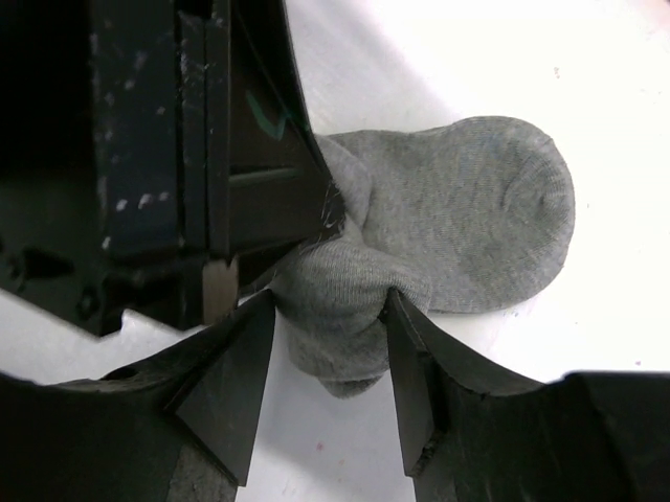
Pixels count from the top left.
How far does the hand need to go straight ahead to be even with the grey sock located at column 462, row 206, in centimeters?
Answer: 4.1
What side-to-side motion aligns the claw with the grey sock, in centimeters?
Answer: right: 5.4
